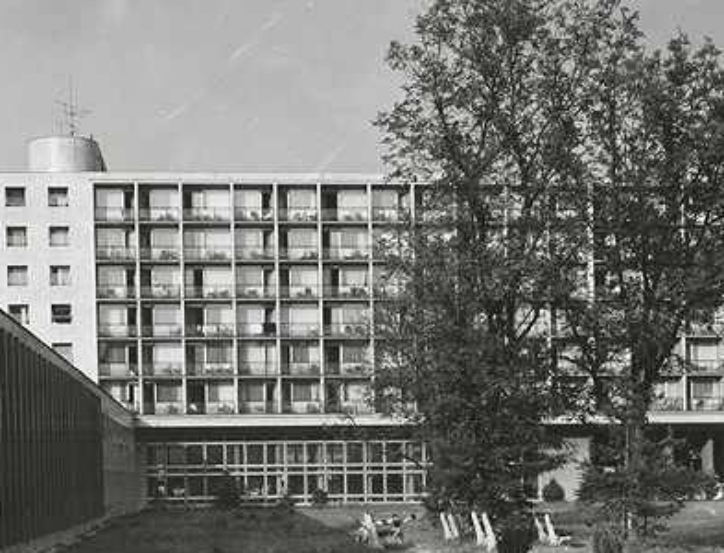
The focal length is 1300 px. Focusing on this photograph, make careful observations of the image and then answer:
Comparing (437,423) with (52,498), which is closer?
(437,423)

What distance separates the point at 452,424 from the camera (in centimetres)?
3095

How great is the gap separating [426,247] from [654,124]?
8.72 meters

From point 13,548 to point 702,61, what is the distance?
24335 millimetres

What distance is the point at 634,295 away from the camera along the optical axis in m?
38.2

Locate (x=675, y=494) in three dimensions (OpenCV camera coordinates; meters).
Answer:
(7.24, 5.05, 29.77)

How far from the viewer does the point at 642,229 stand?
36.6 metres

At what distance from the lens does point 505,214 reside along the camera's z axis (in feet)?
117

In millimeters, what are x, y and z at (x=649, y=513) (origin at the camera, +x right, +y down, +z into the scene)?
(6602, 5437, 29589)

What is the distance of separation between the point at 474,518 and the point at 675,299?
9.28m

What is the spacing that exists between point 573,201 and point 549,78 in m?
3.54

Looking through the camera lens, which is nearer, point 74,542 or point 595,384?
point 595,384

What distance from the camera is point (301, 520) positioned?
2180 inches

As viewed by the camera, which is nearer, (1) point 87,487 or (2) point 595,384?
(2) point 595,384

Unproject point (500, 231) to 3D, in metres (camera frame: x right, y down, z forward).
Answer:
(3.72, -1.21, 34.77)

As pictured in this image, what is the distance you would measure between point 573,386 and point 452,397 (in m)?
7.02

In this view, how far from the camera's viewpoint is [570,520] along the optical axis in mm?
51675

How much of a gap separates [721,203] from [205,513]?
3818 cm

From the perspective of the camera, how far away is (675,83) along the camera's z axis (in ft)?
122

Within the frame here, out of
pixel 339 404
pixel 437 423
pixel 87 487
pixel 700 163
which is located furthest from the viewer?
pixel 339 404

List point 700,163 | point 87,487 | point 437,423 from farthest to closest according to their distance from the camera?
point 87,487, point 700,163, point 437,423

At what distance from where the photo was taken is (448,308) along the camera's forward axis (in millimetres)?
31869

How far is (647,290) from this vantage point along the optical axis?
37.5 m
